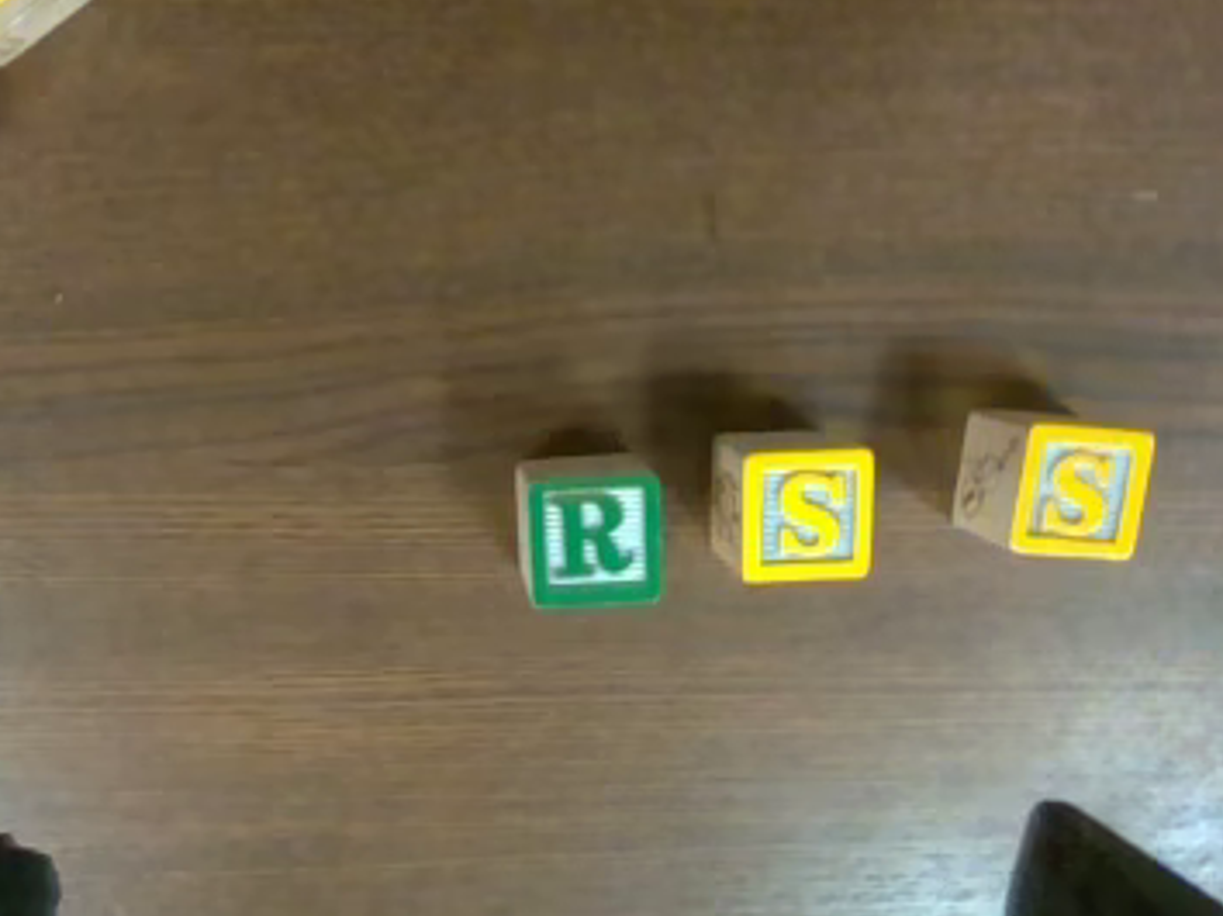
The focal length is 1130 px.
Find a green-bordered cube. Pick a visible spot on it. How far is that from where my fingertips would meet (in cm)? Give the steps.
Where the fingertips would meet: at (485, 896), depth ≈ 9.5 cm
Green-bordered cube: at (589, 499), depth ≈ 25.3 cm
Forward = object depth - fingertip depth = 25.3 - 9.5 = 15.8 cm
Right of the fingertips ≈ 2.2 cm
Down from the fingertips ≈ -3.4 cm
Total distance = √(forward² + right² + down²) = √(15.8² + 2.2² + (-3.4)²) = 16.3 cm
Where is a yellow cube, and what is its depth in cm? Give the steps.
Pixel: (1051, 485)
Opposite edges: (1042, 553), (1061, 423)
Span in the image = √((1061 - 1042)² + (553 - 423)²) = 131 px
Physical span ≈ 3.0 cm
Distance = focal length × physical span / span in the image = 1130 × 3.0 / 131 = 25.9 cm
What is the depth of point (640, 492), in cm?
25.4
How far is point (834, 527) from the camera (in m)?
0.257
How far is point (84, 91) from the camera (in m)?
0.260
